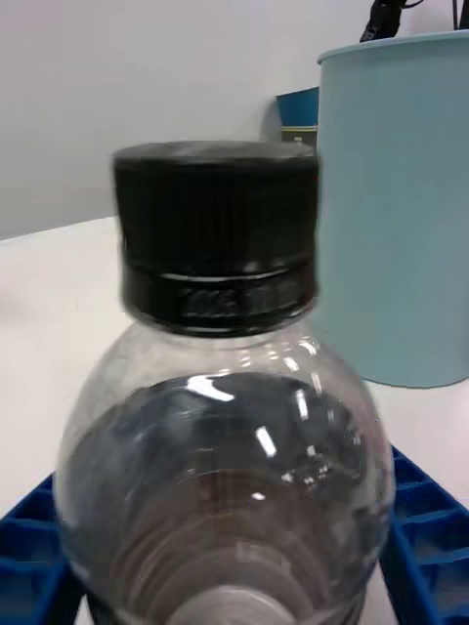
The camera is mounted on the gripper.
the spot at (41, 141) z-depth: 1.106 metres.
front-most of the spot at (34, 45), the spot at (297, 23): The spot at (34, 45).
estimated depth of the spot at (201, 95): 1.462 metres.
